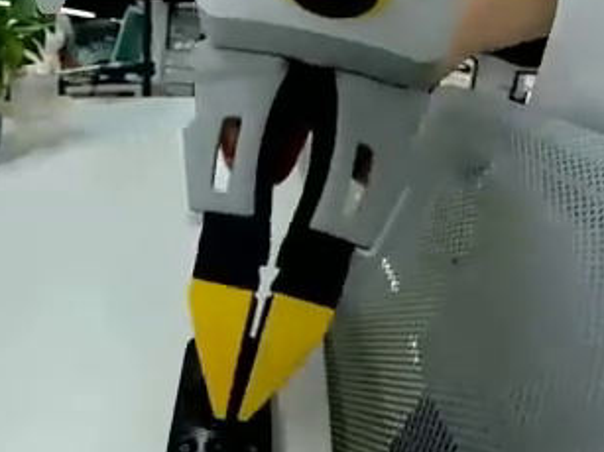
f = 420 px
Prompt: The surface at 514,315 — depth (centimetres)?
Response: roughly 15.0 centimetres

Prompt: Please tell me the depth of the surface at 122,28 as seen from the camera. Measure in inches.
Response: roughly 54.2 inches

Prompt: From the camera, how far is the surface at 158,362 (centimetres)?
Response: roughly 17.6 centimetres

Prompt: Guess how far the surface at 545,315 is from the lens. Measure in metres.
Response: roughly 0.137 metres

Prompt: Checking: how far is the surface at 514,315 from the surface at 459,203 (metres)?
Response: roughly 0.080 metres

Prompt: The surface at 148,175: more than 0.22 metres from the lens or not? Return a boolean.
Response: true

